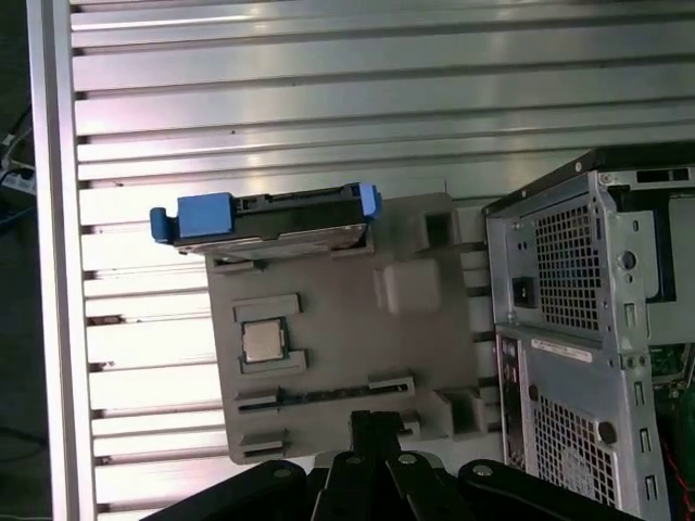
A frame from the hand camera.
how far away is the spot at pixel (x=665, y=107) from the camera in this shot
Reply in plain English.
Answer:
Along the camera's viewing axis, the spot at pixel (x=665, y=107) is 39.4 centimeters out.
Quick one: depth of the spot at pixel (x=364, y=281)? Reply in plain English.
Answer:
The depth of the spot at pixel (x=364, y=281) is 37.0 centimeters.
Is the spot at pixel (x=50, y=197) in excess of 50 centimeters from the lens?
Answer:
Nope.
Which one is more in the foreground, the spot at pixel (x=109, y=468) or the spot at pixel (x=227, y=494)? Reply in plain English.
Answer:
The spot at pixel (x=109, y=468) and the spot at pixel (x=227, y=494) differ in depth, and the closer of them is the spot at pixel (x=227, y=494).
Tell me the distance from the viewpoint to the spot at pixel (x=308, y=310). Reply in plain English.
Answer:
The z-distance from the camera to the spot at pixel (x=308, y=310) is 36.7 centimeters.
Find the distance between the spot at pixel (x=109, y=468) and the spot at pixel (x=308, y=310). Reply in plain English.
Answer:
The spot at pixel (x=109, y=468) and the spot at pixel (x=308, y=310) sit about 21.9 centimeters from each other.
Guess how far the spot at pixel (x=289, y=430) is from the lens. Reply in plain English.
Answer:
The distance from the camera to the spot at pixel (x=289, y=430) is 36.2 centimeters.
